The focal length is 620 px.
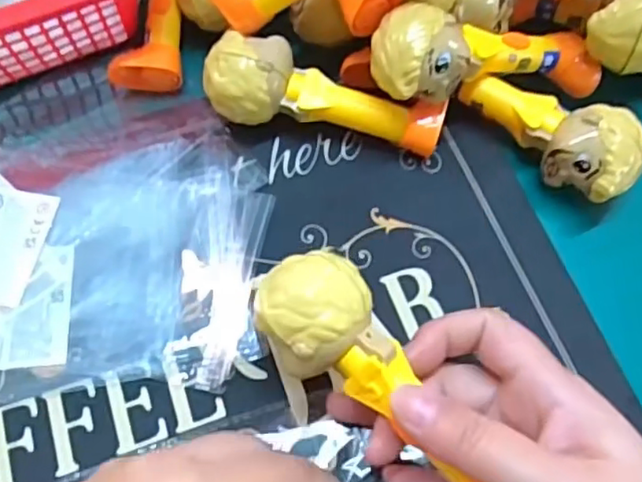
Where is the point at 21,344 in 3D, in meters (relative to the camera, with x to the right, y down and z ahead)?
(-0.140, 0.048, 0.288)

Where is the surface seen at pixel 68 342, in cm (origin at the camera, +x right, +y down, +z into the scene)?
(-11.8, 4.8, 28.9)

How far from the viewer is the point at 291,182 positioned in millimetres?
324

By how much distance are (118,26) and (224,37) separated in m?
0.069

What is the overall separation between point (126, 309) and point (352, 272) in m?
0.123

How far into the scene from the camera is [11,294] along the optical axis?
0.977 feet

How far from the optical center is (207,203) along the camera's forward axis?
31.4cm

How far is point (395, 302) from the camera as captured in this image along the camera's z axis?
29.8cm

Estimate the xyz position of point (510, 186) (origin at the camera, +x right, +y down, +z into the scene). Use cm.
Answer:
(9.8, -2.8, 32.3)

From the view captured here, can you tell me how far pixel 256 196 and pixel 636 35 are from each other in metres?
0.196

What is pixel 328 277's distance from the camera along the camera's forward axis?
0.229 m

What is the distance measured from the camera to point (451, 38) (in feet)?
0.933

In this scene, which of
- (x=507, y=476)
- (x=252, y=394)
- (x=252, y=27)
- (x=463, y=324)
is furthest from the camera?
(x=252, y=27)

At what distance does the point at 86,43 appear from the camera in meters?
0.342

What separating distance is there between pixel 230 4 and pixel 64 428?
21.3cm

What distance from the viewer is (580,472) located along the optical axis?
19.6cm

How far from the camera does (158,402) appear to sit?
279 millimetres

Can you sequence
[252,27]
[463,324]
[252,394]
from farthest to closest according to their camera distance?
[252,27] > [252,394] > [463,324]

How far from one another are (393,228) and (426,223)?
0.017m

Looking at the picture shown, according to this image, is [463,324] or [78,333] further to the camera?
[78,333]

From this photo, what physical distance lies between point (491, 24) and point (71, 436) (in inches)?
11.29

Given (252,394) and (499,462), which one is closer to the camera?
(499,462)

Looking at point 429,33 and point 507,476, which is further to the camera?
point 429,33
